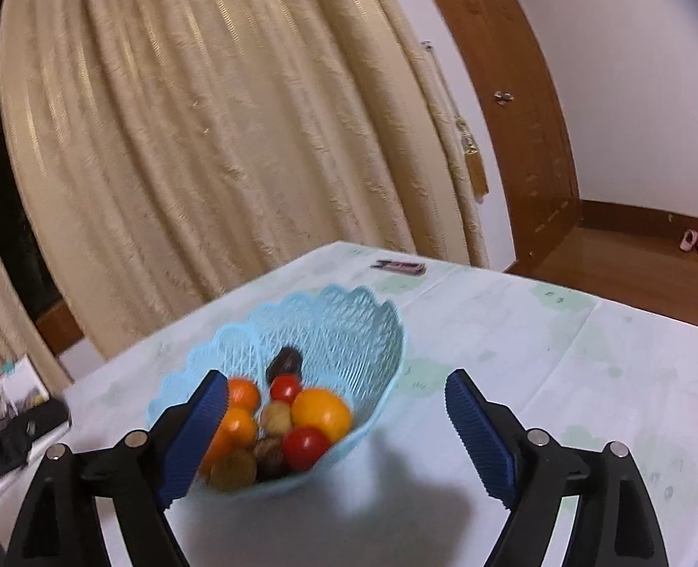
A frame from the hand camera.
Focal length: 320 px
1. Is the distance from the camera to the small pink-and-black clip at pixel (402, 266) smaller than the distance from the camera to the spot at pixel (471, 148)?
yes
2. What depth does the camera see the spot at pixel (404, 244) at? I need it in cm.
Depth: 91.1 cm.
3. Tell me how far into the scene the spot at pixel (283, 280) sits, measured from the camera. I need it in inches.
Its depth is about 20.7 in.
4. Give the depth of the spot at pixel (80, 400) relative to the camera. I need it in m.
It's roughly 0.376 m from the lens.
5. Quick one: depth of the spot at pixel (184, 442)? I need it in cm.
The camera is 7.0 cm from the spot at pixel (184, 442).
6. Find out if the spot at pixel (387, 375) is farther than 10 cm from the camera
yes
